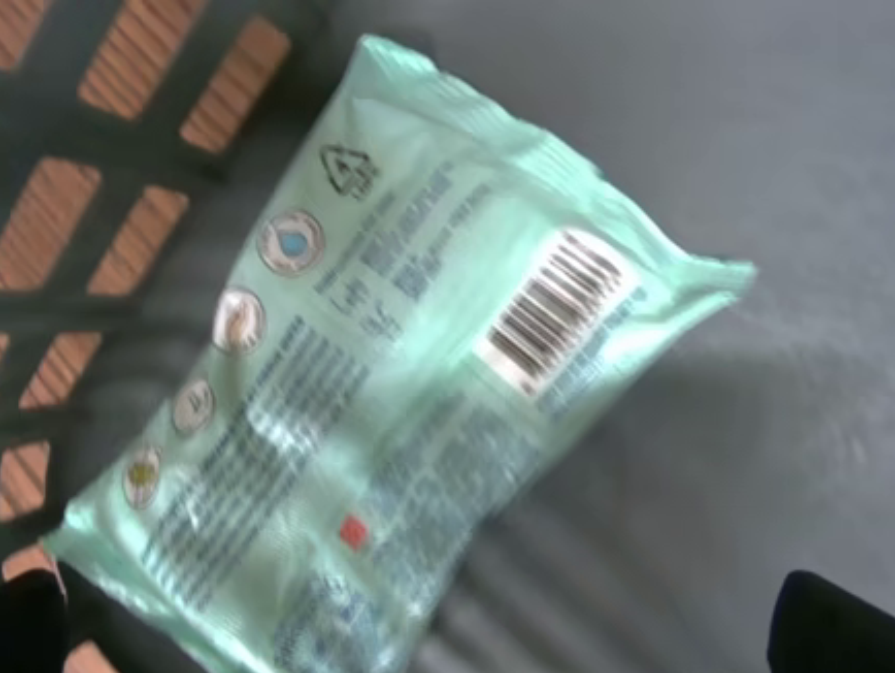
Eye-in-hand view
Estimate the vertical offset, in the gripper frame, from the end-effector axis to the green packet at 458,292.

Move the gripper 0.033 m up.

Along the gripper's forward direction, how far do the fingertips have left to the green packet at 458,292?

0.043 m from the fingertips.

